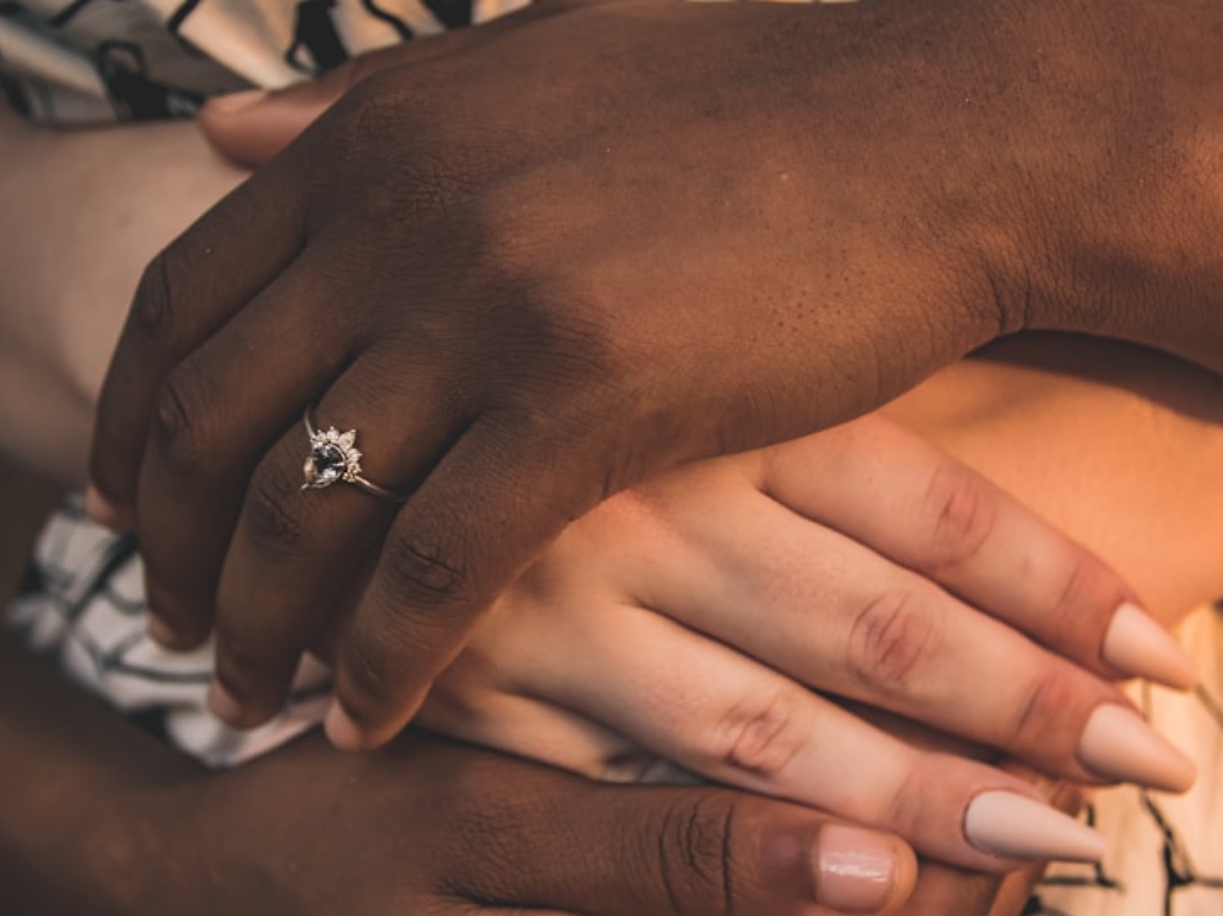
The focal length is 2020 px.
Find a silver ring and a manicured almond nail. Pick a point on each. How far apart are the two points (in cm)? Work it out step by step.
Silver ring: pixel (338, 461), depth ≈ 27.9 cm
Manicured almond nail: pixel (1028, 830), depth ≈ 29.6 cm
Gap in the image plane ≈ 11.1 cm
Depth gap = 29.6 − 27.9 = 1.7 cm
Straight-line distance = √(gap in the image plane² + depth gap²) = √(11.1² + 1.7²) = 11.2 cm
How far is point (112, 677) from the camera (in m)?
0.36
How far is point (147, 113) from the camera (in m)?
0.34
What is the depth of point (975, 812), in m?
0.30
